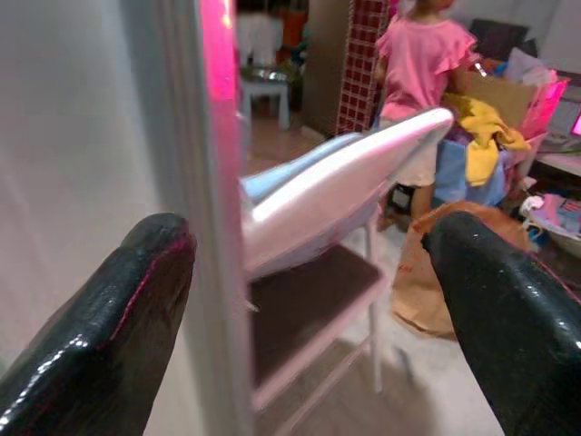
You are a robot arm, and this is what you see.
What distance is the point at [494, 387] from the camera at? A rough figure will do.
7 cm
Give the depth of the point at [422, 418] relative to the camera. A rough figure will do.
87 cm
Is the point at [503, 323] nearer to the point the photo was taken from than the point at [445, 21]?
yes
